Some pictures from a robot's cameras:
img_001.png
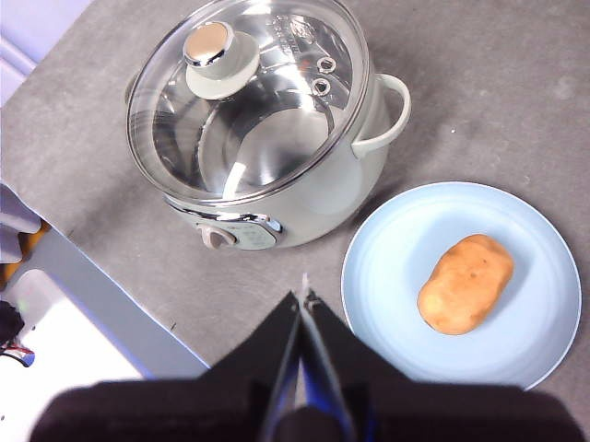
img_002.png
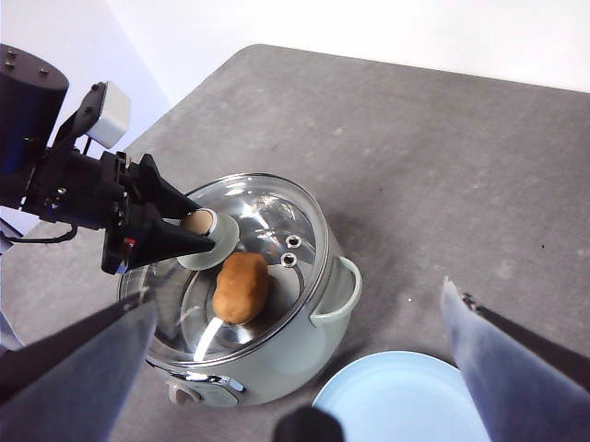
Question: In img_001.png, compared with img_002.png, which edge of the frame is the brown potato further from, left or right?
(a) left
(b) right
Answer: a

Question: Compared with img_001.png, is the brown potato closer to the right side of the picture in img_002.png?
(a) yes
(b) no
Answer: b

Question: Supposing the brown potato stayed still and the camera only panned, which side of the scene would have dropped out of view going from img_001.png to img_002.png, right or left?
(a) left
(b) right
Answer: a

